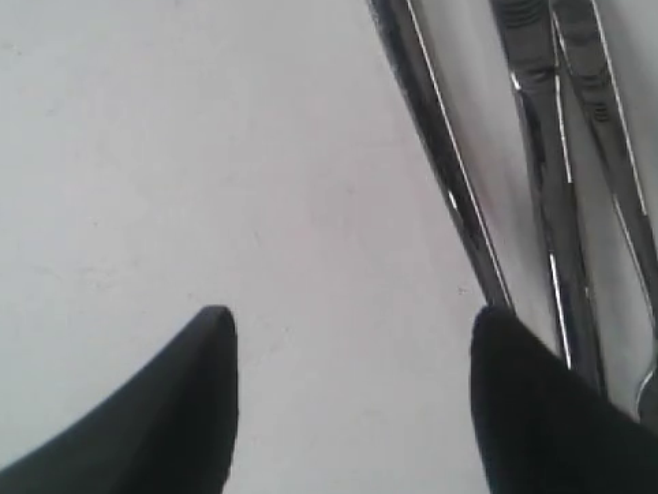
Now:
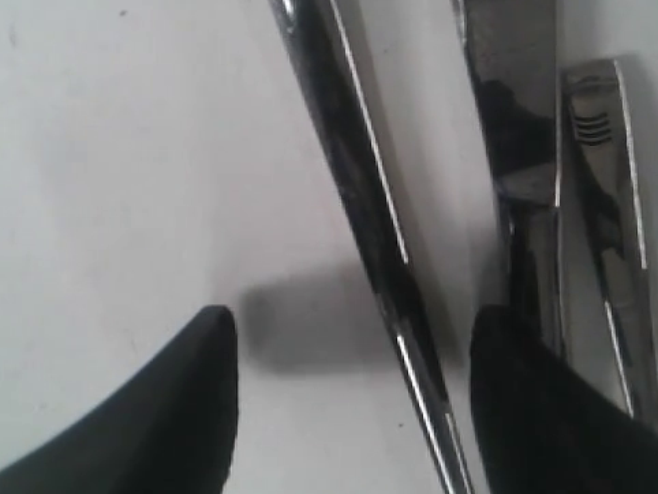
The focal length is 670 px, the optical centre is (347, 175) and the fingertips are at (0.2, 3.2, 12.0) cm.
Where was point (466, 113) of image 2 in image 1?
[487, 32]
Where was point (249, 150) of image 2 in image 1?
[336, 69]
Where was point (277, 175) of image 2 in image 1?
[357, 85]
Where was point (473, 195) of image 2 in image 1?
[497, 95]
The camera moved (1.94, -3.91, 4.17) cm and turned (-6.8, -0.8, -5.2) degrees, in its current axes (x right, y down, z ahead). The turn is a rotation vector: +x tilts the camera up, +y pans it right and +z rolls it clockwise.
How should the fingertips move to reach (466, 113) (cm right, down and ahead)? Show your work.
In image 1: (487, 32)
Lens distortion: small
Corrected for the turn = (487, 32) rotated by (6.8, 0.8, 5.2) degrees = (518, -40)
Disparity in y = -40 - 113 = -153 px
Pixels from centre = -40 - 175 = -215 px
Depth = (focal length × move down - pixels from centre × move ahead) / disparity = (670 × (-3.91) - (-215) × 4.17) / (-153) = (-2619.7 - (-896.55)) / (-153) = -1723.15 / (-153) = 11.3 cm
Right of the camera = (x - centre x) × depth / focal length = (466 - 347) × 11.3 / 670 = 2.0 cm
Down from the camera = (y - centre y) × depth / focal length = (113 - 175) × 11.3 / 670 = -1.0 cm
From the fingertips = (right, down, depth) - fingertips = (2.0, -1.0, 11.3) - (0.2, 3.2, 12.0) = (1.8, -4.2, -0.7) cm
If I closed now, would that point be between the fingertips? no
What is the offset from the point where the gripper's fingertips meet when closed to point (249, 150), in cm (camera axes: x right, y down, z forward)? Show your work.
In image 1: (336, 69)
Lens distortion: small
Corrected for the turn = (336, 69) rotated by (6.8, 0.8, 5.2) degrees = (359, -15)
Disparity in y = -15 - 150 = -165 px
Pixels from centre = -15 - 175 = -190 px
Depth = (focal length × move down - pixels from centre × move ahead) / disparity = (670 × (-3.91) - (-190) × 4.17) / (-165) = (-2619.7 - (-792.3)) / (-165) = -1827.4 / (-165) = 11.1 cm
Right of the camera = (x - centre x) × depth / focal length = (249 - 347) × 11.1 / 670 = -1.6 cm
Down from the camera = (y - centre y) × depth / focal length = (150 - 175) × 11.1 / 670 = -0.4 cm
From the fingertips = (right, down, depth) - fingertips = (-1.6, -0.4, 11.1) - (0.2, 3.2, 12.0) = (-1.8, -3.6, -0.9) cm
If I closed now, would that point be between the fingertips? no
